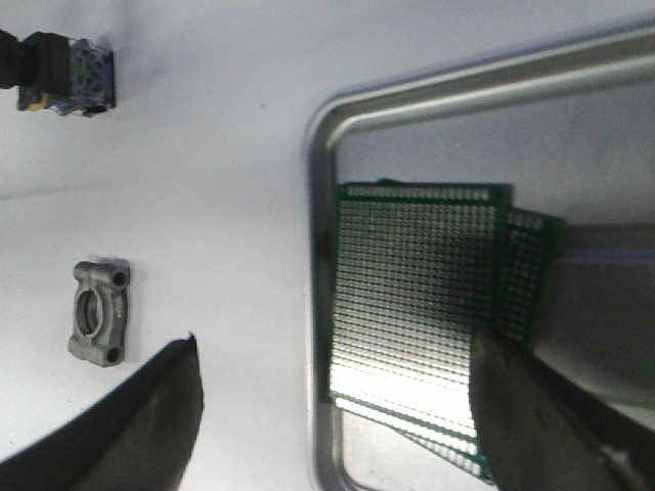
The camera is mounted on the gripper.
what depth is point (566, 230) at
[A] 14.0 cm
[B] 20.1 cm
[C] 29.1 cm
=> A
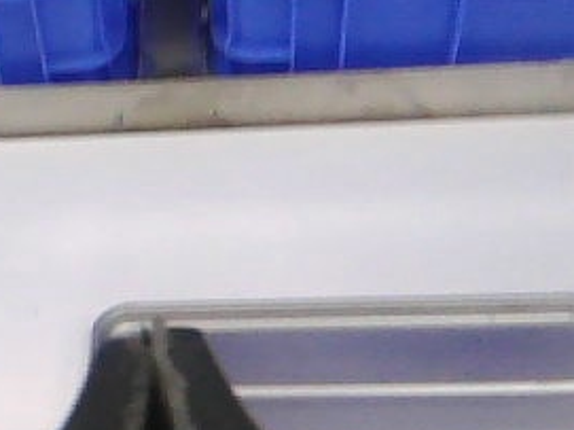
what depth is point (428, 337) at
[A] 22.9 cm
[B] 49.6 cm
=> B
